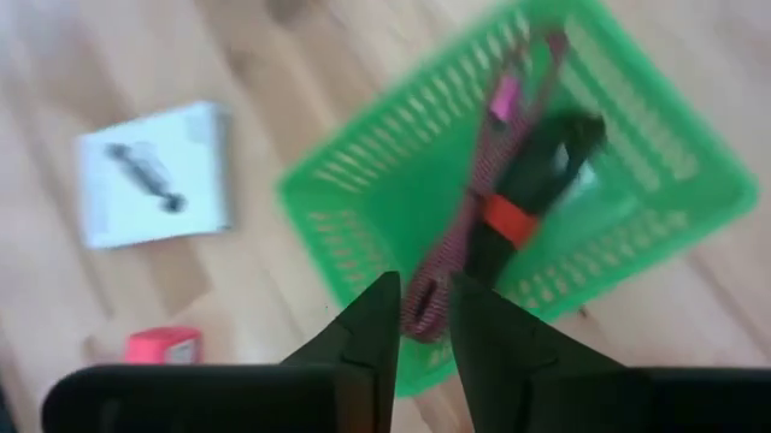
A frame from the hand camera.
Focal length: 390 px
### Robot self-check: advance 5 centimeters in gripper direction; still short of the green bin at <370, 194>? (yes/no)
yes

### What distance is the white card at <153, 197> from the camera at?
Roughly 26.3 centimeters.

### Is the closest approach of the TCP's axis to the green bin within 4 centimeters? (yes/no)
yes

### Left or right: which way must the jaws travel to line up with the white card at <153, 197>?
Left, as far as I can tell.

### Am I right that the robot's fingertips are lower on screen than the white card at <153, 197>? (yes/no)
Yes.

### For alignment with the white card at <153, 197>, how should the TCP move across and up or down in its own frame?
Shift 16.9 centimeters left and 2.3 centimeters down.

